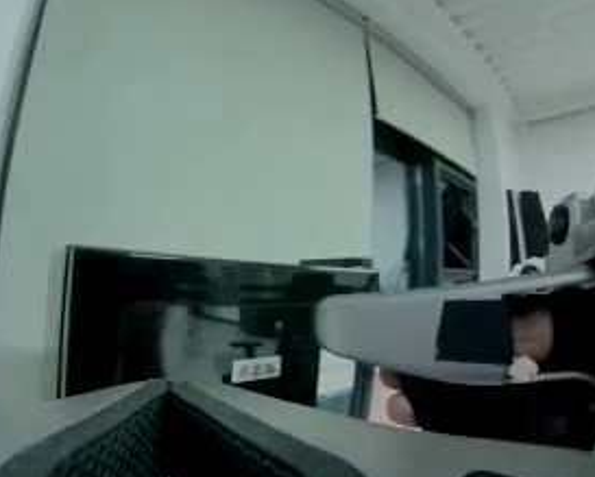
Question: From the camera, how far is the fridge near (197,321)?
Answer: Maybe 29.0 centimeters.

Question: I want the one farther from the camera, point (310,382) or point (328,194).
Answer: The more distant is point (328,194).

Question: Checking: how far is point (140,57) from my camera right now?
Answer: 96.4 centimeters from the camera.

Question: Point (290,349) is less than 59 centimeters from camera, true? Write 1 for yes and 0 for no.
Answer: 1

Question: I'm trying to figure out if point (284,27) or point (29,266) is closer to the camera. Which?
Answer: I'd say point (29,266).

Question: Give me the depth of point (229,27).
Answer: I'd say 125.8 centimeters.

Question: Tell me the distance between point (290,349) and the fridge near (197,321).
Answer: Somewhere around 12.1 centimeters.

